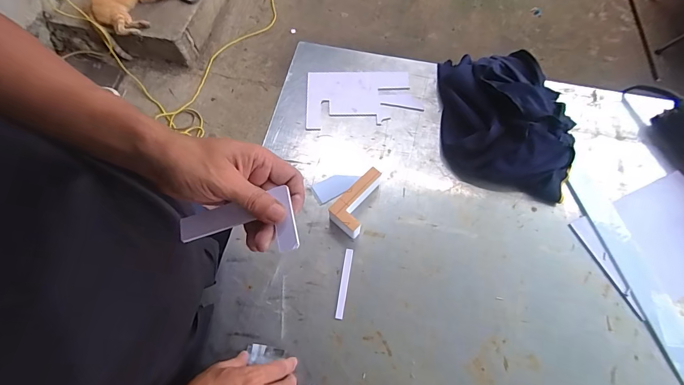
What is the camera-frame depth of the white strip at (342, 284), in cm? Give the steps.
Edge pixels: (349, 248), (338, 319)
True span across the view ~ 11.2 cm
Span in pixels = sqrt((349 - 338)**2 + (319 - 248)**2) = 72 px
Focal length ~ 360 px
Depth = focal length * true span / span in pixels = 360 * 11.2 / 72 = 56.0 cm
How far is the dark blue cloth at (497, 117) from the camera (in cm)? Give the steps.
Edge pixels: (523, 49), (523, 193)
True span across the view ~ 26.7 cm
Span in pixels = 193 - 49 = 144 px
Depth = focal length * true span / span in pixels = 360 * 26.7 / 144 = 66.8 cm
